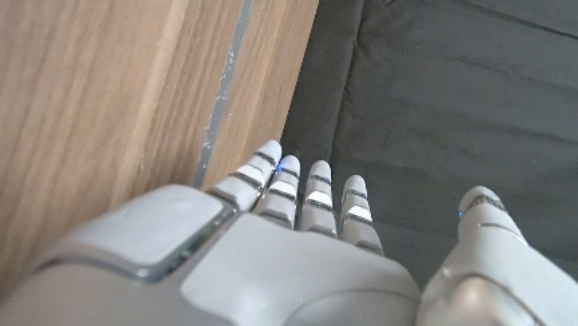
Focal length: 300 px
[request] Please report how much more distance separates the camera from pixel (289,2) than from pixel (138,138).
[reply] Roughly 0.18 m.
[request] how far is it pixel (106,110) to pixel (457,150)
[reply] Roughly 0.49 m.
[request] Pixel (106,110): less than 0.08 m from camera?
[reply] No.
